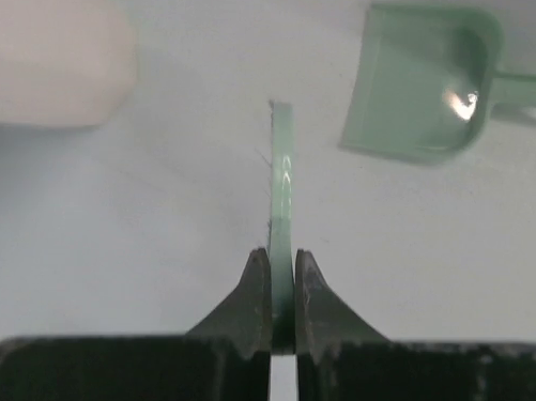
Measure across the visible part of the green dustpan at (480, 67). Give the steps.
Physical size ≈ 12.1 cm
Endpoints: (467, 145), (489, 15)
Size in the image = √((489 − 467)² + (145 − 15)²) = 132 px
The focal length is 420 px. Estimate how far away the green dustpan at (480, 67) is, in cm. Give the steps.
Distance from the camera = focal length × physical size / size in the image = 420 × 12.1 / 132 = 38.5 cm
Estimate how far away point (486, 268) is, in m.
0.381
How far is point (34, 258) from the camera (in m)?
0.507
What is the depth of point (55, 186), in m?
0.500
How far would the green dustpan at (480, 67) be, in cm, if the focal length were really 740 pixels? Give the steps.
Distance from the camera = focal length × physical size / size in the image = 740 × 12.1 / 132 = 67.8 cm
